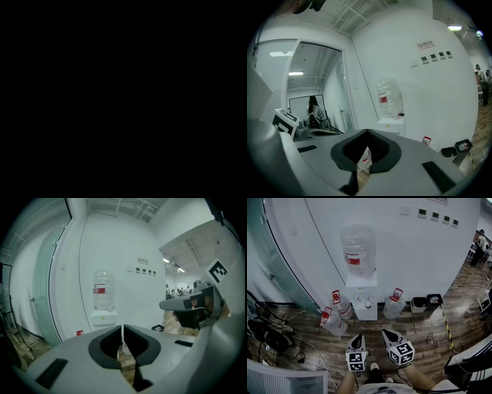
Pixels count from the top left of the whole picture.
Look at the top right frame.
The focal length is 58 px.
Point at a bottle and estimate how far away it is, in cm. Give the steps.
Position in the image: (389, 99)
Edge pixels: (386, 77), (393, 117)
Span in the image = sqrt((393 - 386)**2 + (117 - 77)**2) = 41 px
Actual span ~ 43.7 cm
Depth = focal length * actual span / span in the image = 58 * 43.7 / 41 = 61.8 cm
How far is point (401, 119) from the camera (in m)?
0.571
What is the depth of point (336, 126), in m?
2.378
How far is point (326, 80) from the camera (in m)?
2.656
